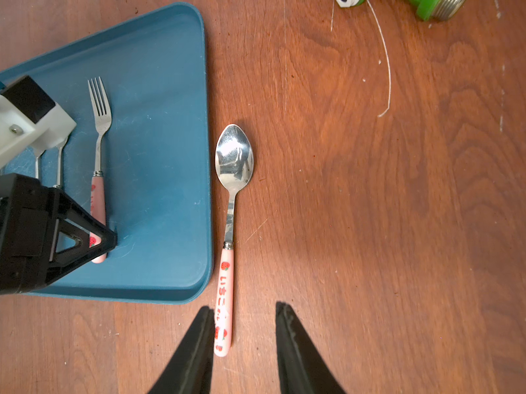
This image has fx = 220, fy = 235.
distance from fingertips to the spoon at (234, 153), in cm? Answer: 11.5 cm
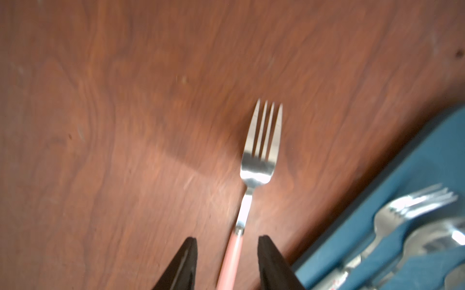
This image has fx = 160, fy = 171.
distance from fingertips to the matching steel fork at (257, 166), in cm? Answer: 4.6 cm
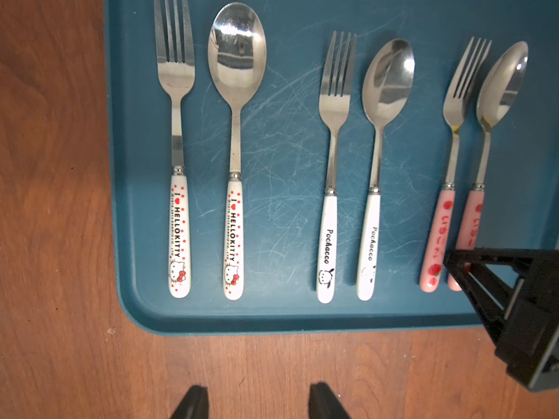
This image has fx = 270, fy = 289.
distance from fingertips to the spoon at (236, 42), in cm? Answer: 17.1 cm
